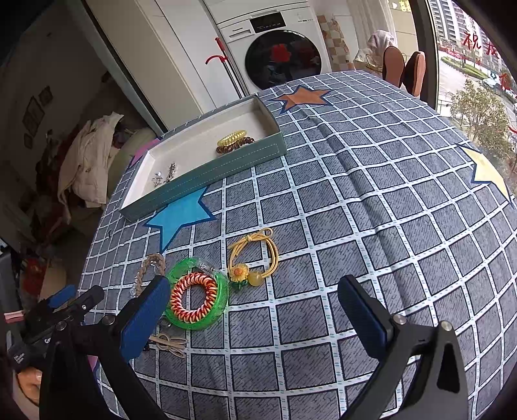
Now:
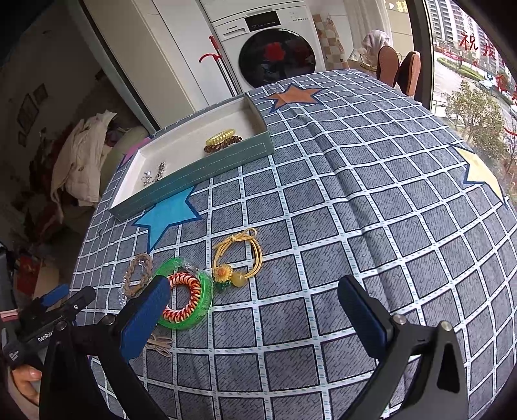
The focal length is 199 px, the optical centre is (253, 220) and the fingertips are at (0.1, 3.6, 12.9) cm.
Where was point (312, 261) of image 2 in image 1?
[328, 260]
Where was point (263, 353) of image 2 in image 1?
[281, 352]
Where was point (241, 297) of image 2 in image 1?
[258, 296]
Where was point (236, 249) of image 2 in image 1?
[252, 249]
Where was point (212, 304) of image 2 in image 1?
[228, 303]
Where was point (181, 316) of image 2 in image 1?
[196, 316]
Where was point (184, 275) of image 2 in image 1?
[199, 275]
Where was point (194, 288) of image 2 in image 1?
[210, 288]
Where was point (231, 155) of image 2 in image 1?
[244, 155]
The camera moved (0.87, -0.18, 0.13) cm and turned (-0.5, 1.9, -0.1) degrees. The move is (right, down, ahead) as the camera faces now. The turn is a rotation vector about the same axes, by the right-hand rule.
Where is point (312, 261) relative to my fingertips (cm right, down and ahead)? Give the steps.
Same point in image 1: (328, 260)
Lens distortion: small
With the camera's turn undone = (328, 260) rotated by (0.5, -1.9, 0.1) degrees = (320, 258)
Parallax in x = 320 - 312 = 8 px, too small to triangulate
Depth by eye ~ 16.0 cm
Right of the camera ~ 5.0 cm
Down from the camera ~ 3.4 cm
From the fingertips = (right, down, depth) - fingertips = (5.0, 3.4, 16.0) - (0.1, 3.6, 12.9) = (4.9, -0.2, 3.1) cm
Between the fingers? no
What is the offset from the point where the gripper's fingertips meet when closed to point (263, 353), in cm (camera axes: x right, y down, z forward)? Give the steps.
Same point in image 1: (281, 352)
Lens distortion: too large to triangulate
Depth by eye ~ 12.7 cm
Right of the camera ~ 0.8 cm
Down from the camera ~ 10.1 cm
From the fingertips = (right, down, depth) - fingertips = (0.8, 10.1, 12.7) - (0.1, 3.6, 12.9) = (0.7, 6.5, -0.2) cm
Between the fingers? no
